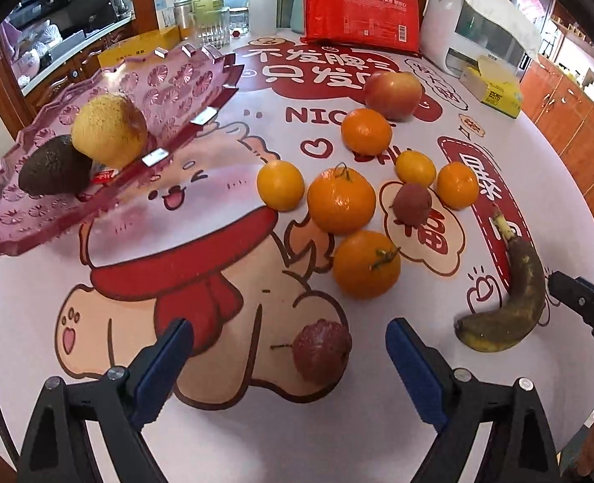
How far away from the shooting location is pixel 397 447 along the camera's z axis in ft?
0.35

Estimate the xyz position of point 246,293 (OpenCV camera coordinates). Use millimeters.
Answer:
(-30, 31, 148)

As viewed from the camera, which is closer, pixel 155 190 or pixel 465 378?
pixel 465 378

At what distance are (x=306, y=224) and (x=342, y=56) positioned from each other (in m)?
0.39

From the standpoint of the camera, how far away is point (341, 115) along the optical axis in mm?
254

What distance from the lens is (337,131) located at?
23.6cm

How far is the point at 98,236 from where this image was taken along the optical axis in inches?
6.22

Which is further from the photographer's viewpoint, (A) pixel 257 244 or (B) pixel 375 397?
(A) pixel 257 244

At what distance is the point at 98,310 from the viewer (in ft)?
0.43

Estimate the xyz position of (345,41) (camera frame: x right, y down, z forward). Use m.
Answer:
(0.103, -0.405, 0.392)

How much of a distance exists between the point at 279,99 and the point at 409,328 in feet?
0.88

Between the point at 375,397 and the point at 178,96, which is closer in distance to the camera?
the point at 375,397

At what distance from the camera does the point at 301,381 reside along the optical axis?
125mm

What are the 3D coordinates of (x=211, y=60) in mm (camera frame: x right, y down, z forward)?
(-80, -176, 190)

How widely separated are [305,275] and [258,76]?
0.957ft

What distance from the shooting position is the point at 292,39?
0.41 meters

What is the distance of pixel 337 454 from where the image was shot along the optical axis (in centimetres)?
10.4

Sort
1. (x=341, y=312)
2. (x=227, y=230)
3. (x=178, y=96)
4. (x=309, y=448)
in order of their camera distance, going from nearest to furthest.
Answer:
(x=309, y=448) < (x=341, y=312) < (x=227, y=230) < (x=178, y=96)

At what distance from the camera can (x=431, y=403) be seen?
0.208 feet

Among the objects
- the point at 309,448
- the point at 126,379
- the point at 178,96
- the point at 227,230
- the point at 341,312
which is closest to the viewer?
the point at 126,379

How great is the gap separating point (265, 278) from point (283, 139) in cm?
13.6

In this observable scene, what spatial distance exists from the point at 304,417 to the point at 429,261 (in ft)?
0.45

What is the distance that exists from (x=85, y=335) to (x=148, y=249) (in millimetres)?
79
